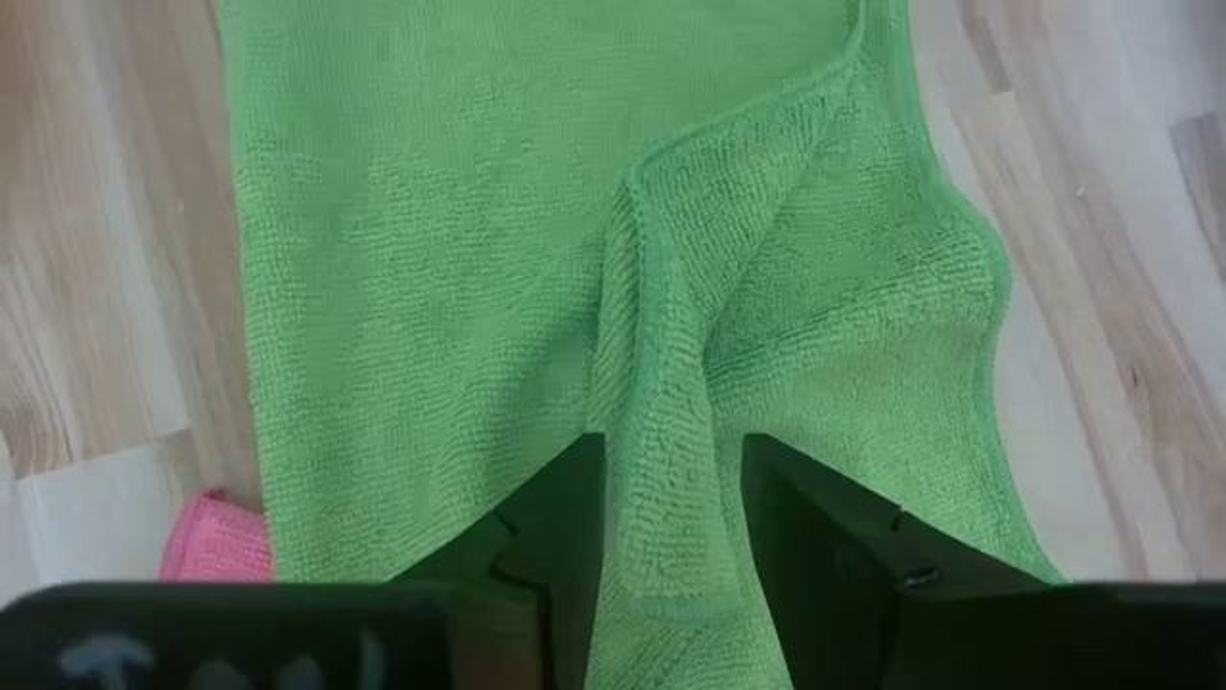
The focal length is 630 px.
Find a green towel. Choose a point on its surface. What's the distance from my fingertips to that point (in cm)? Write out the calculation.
Where the fingertips would meet: pixel (675, 455), depth ≈ 10.9 cm
Green towel: pixel (479, 250), depth ≈ 17.6 cm
Forward = object depth − fingertip depth = 17.6 − 10.9 = 6.7 cm
Right of the fingertips ≈ -4.9 cm
Down from the fingertips ≈ -4.7 cm
Straight-line distance = √(forward² + right² + down²) = √(6.7² + (-4.9)² + (-4.7)²) = 9.5 cm
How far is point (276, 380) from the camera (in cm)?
15.9
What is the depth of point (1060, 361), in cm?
19.0
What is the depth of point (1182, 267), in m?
0.197
